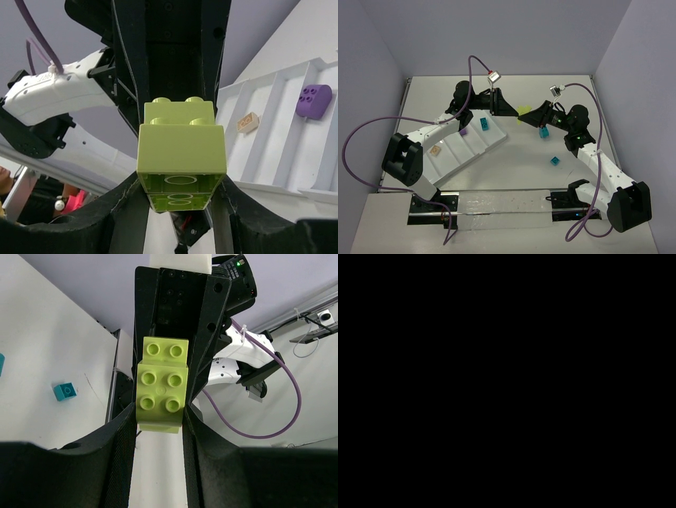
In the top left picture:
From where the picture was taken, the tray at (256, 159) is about 0.52 m away.
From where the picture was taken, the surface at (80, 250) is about 0.06 m away.
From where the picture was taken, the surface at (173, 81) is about 0.20 m away.
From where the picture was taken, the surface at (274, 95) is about 0.56 m away.
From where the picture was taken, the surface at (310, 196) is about 0.37 m away.
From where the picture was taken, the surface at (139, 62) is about 0.16 m away.
